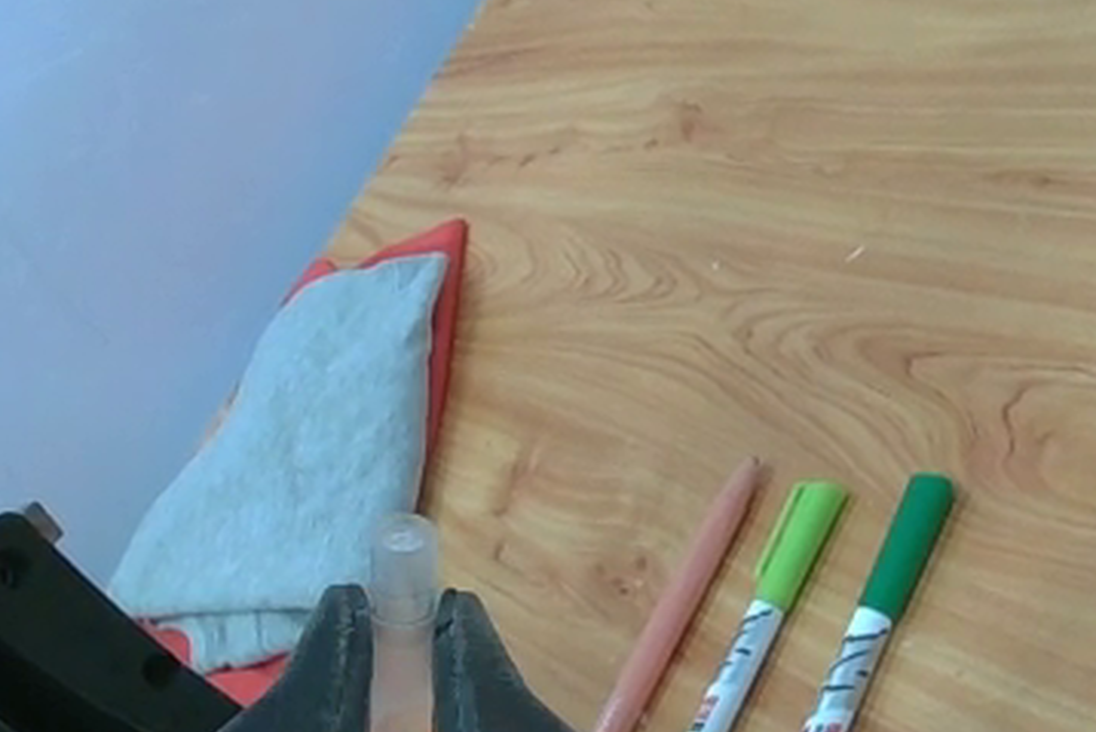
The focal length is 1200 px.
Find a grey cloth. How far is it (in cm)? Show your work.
Position in the image: (313, 457)
Opposite edges: (193, 644), (442, 258)
Span in the image = √((442 − 193)² + (644 − 258)²) = 459 px
Physical span ≈ 22.0 cm
Distance = focal length × physical span / span in the image = 1200 × 22.0 / 459 = 57.5 cm
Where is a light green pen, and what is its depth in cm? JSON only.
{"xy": [809, 513], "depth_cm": 35.4}
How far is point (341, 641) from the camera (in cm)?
12.2
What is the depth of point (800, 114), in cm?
46.9
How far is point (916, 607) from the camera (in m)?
0.32
